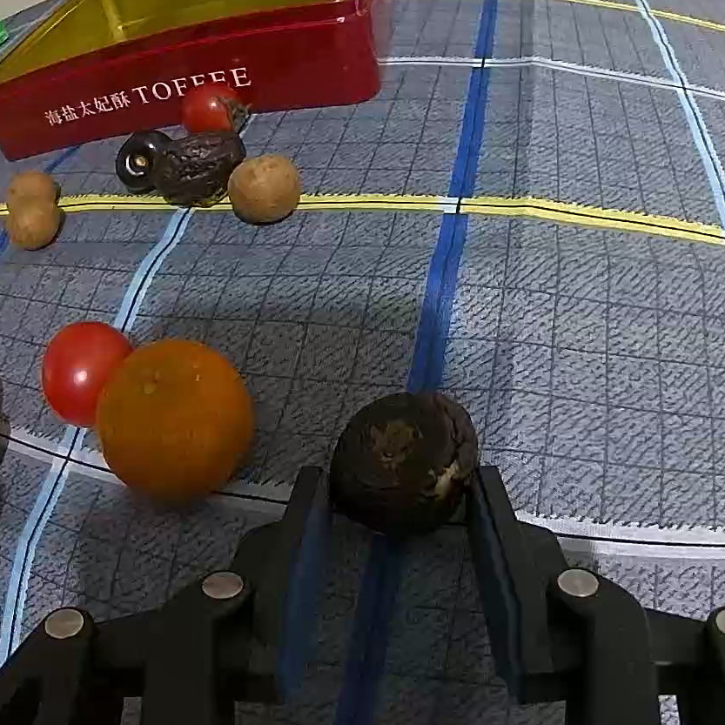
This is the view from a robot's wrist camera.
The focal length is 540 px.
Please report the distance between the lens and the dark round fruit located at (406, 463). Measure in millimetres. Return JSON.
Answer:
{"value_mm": 112}
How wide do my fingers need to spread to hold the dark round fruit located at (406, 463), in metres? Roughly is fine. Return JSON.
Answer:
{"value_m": 0.03}
